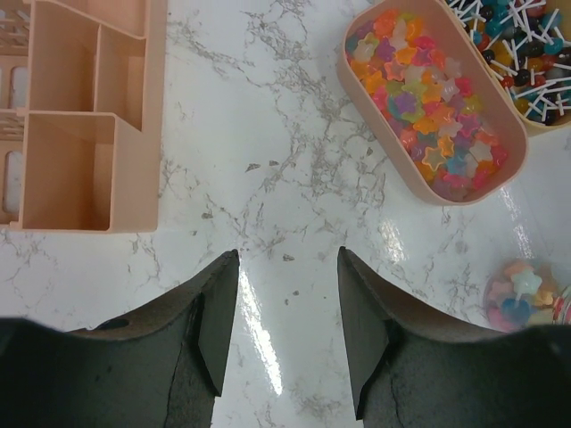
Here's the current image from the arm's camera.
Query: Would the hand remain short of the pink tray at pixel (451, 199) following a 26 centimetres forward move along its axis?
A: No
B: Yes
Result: A
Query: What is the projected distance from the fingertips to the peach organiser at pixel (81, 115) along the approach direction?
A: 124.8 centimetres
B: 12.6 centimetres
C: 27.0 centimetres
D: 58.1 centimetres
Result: B
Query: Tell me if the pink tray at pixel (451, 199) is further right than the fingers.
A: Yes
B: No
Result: A
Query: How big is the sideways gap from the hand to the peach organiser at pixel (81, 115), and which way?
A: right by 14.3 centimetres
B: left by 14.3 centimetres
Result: B
